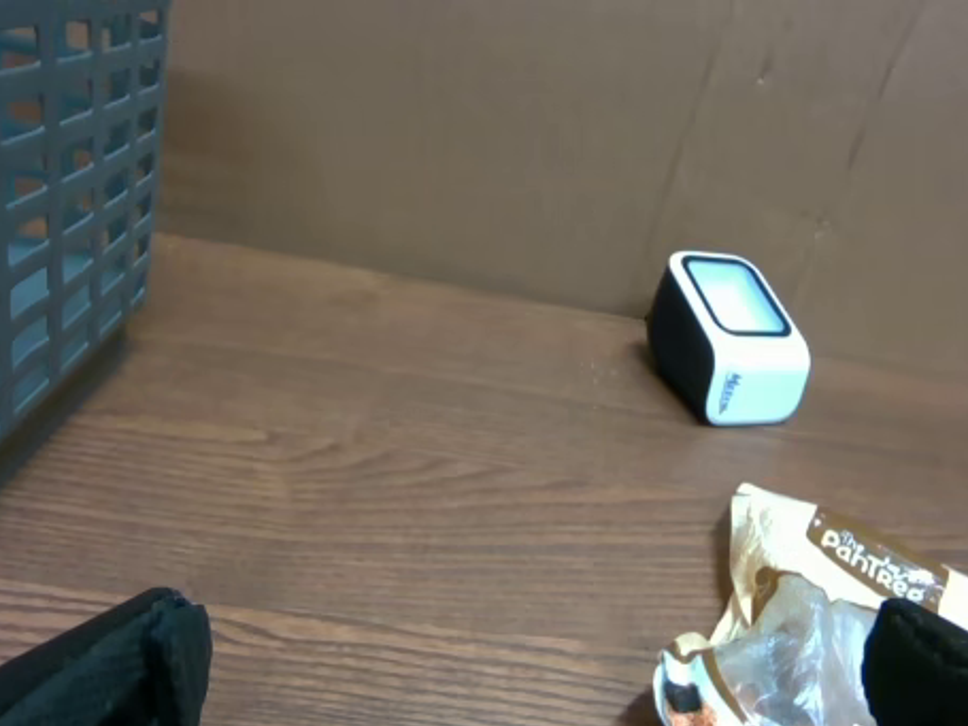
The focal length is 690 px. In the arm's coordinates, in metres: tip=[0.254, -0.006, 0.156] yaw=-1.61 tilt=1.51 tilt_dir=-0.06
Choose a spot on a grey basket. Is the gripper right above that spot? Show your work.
Grey basket: pixel (3, 88)
Going straight down, the gripper lands: below the image
Error right in the image ≈ -0.178 m
Error up in the image ≈ 0.175 m
Image right, in the arm's axes = (cos(yaw), sin(yaw)) = (cos(-1.61), sin(-1.61)) = (-0.039, -0.999)
Image up, in the arm's axes = (-sin(yaw), cos(yaw)) = (0.999, -0.039)
Move = error right × image right + error up × image up = -0.178 × (-0.039, -0.999) + 0.175 × (0.999, -0.039) = (0.182, 0.171) m
Goal = tip + move = (0.254, -0.006) + (0.182, 0.171) = (0.436, 0.165) m
Distance to move = √(0.182² + 0.171²) = 0.250 m
Lined up (within 0.02 m)? 0.250 ≥ 0.02, so no
